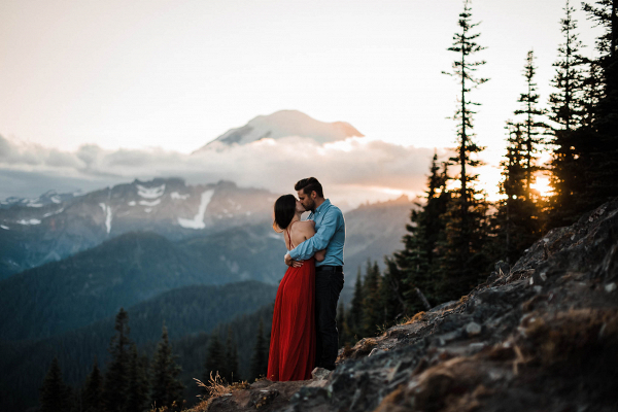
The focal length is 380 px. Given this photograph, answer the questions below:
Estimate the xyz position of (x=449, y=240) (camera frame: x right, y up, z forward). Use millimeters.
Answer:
(10129, -2486, 27172)

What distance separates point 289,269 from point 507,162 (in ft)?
91.1

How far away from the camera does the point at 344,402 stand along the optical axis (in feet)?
14.7

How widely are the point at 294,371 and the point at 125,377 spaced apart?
54614 millimetres

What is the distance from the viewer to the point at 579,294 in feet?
13.1

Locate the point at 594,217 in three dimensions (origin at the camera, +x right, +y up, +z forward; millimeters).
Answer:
(6696, -278, 8836)

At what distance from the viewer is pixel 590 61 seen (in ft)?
63.9

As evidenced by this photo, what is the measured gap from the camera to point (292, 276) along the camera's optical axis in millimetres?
7141

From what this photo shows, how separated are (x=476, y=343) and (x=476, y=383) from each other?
2.31 feet

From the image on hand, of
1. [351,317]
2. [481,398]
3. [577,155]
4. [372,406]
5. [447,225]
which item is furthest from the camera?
[351,317]

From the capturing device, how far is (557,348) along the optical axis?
3.38 metres

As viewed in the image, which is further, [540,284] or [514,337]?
[540,284]

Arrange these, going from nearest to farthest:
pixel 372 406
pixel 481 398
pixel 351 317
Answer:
pixel 481 398
pixel 372 406
pixel 351 317

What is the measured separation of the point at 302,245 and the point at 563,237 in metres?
6.31

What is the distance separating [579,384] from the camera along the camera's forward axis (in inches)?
122

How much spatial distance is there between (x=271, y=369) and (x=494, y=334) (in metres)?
4.69

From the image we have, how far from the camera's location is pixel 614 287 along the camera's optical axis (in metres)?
3.78

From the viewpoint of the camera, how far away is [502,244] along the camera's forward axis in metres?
25.5

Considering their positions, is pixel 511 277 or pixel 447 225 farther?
pixel 447 225

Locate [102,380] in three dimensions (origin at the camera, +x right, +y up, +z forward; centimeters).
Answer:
(-3068, -2594, 5603)

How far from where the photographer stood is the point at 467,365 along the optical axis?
3.61 meters

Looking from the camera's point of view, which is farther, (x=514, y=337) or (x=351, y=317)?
(x=351, y=317)

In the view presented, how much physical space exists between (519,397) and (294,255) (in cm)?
422
